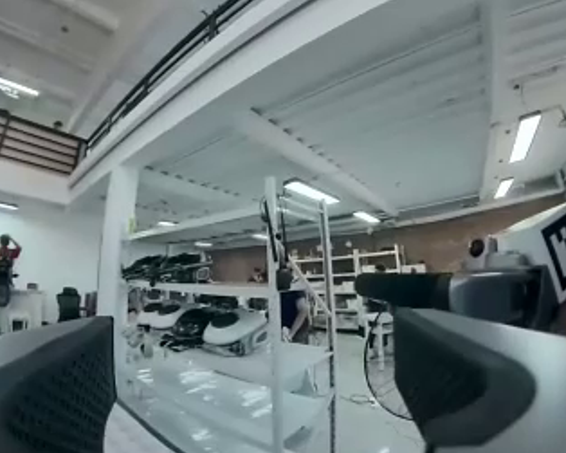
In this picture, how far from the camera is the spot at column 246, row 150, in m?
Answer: 3.02 m
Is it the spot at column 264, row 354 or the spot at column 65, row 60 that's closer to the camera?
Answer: The spot at column 264, row 354
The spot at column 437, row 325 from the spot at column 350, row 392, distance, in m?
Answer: 3.81 m
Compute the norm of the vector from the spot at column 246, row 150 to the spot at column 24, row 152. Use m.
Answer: 4.00 m
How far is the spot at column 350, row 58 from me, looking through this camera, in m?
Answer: 1.44 m
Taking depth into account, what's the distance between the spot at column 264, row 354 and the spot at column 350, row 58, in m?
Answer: 1.89 m
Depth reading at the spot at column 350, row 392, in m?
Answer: 3.19 m
